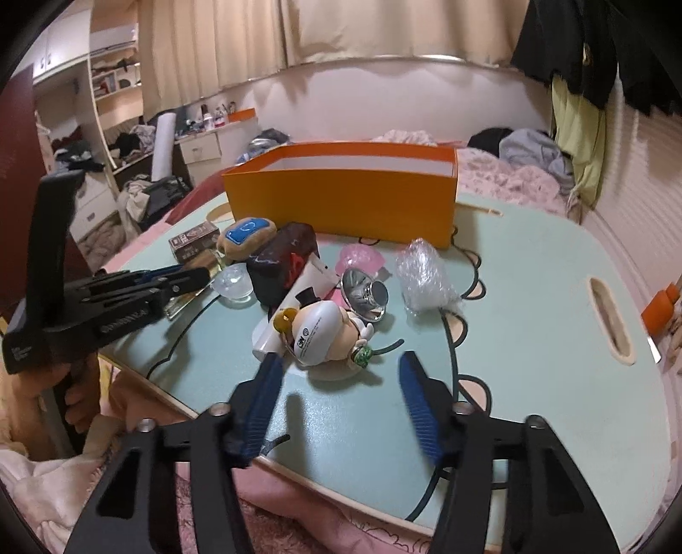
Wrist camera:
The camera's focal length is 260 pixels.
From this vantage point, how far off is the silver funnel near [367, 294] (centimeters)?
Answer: Somewhere near 15.1 centimeters.
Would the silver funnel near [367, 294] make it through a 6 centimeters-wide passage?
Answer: Yes
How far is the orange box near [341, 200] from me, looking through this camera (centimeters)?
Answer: It's 22.0 centimeters away.
